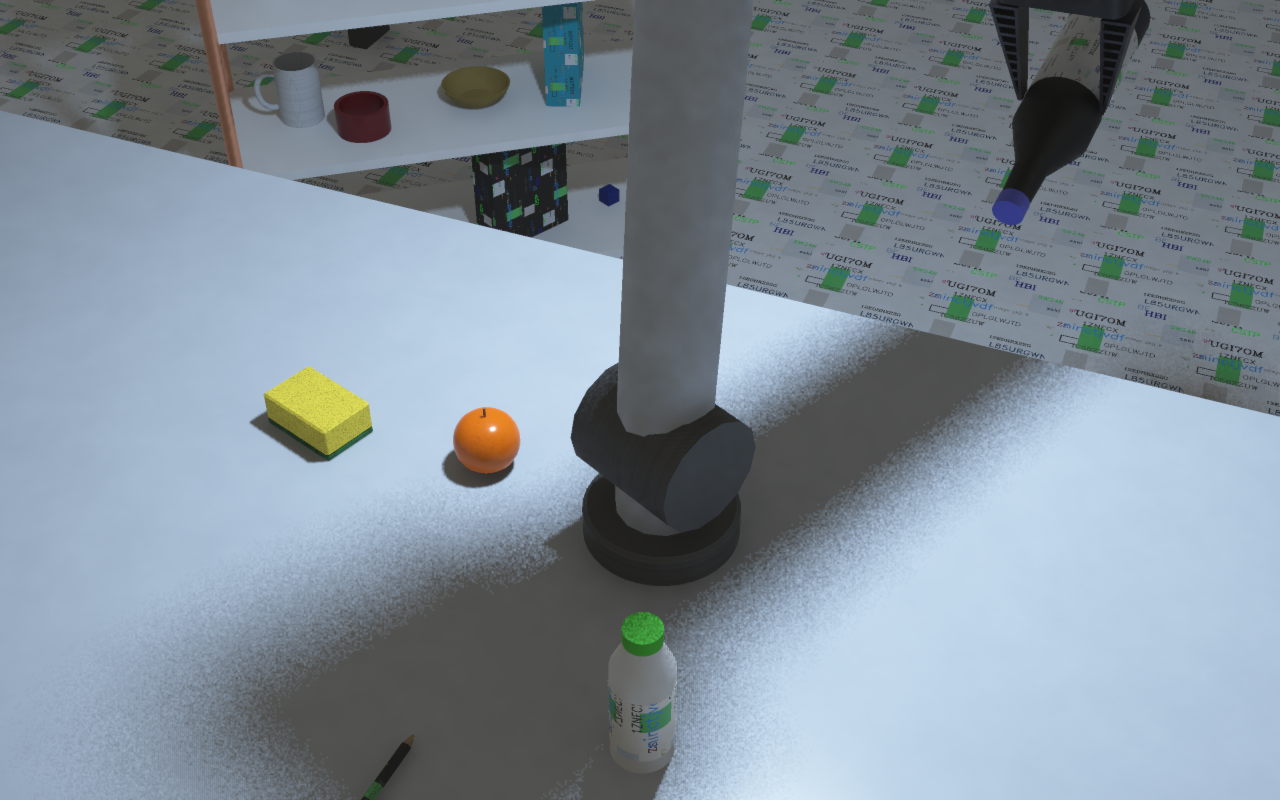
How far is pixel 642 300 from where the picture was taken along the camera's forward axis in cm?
111.9

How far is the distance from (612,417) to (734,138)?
27.4 cm

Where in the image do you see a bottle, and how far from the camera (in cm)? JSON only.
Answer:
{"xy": [1059, 111], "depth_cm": 139.5}

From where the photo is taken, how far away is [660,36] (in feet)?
3.238

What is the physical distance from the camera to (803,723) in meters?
1.155

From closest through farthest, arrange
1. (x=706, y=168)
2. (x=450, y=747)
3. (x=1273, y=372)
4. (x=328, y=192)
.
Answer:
(x=706, y=168), (x=450, y=747), (x=328, y=192), (x=1273, y=372)

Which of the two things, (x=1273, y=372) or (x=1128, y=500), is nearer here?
(x=1128, y=500)

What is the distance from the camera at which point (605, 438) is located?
47.88 inches

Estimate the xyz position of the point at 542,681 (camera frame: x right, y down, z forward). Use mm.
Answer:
(-78, 224, 1186)

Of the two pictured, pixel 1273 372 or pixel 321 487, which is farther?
pixel 1273 372

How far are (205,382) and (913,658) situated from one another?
73.7 centimetres

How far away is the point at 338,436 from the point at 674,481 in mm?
365

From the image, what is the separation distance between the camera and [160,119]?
3094 mm

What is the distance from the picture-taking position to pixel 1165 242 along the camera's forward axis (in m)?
2.755

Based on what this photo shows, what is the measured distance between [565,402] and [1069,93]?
560 mm

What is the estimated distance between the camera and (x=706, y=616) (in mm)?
1238

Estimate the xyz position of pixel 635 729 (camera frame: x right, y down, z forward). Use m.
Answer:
(-0.003, 0.240, 1.085)

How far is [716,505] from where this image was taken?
1.243 metres
